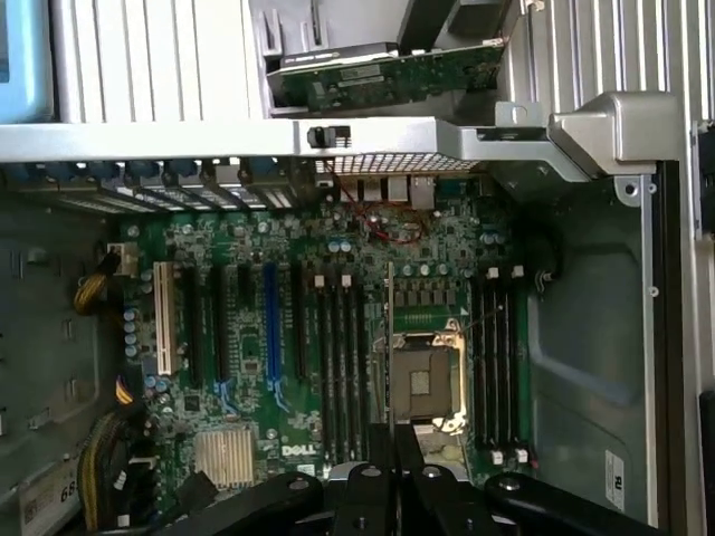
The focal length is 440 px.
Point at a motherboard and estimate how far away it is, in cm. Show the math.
Location: (264, 315)
Edge pixels: (127, 358), (525, 326)
Size in pixels = √((525 - 127)² + (358 - 326)²) = 399 px
True size ≈ 31.9 cm
Depth = focal length × true size / size in pixels = 440 × 31.9 / 399 = 35.2 cm
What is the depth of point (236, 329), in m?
0.348
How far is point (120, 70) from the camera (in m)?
0.354
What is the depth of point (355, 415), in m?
0.353
